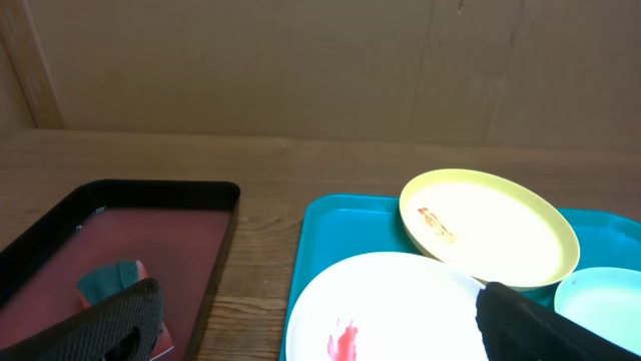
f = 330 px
the white plate at [391, 305] range from camera (inches): 11
nearest to cam (the spot at pixel [352, 221]|the spot at pixel [44, 159]): spot at pixel [352, 221]
lens-to-spot at pixel [601, 131] distance (inches): 24
the spot at pixel [597, 26] depth (inches): 21
spatial distance the spot at pixel [601, 131] to the white plate at [391, 305] (inches): 24
the spot at pixel [293, 43] depth estimate (inches): 21
the spot at pixel [133, 132] depth (from camera) (inches): 25
spatial distance the spot at pixel [597, 26] to the spot at pixel [352, 221] (inches): 21
